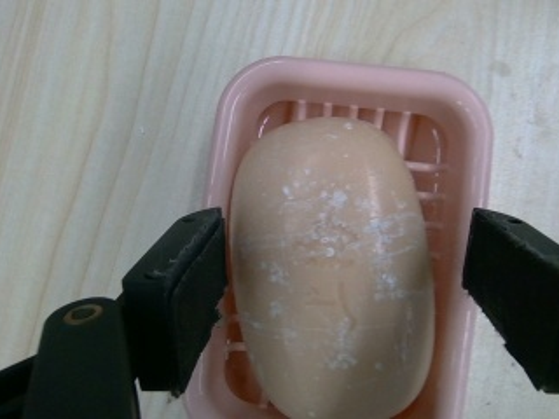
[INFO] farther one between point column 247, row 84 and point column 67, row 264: Point column 67, row 264.
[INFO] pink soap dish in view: Yes.
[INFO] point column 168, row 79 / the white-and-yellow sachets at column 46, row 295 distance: White-and-yellow sachets not found.
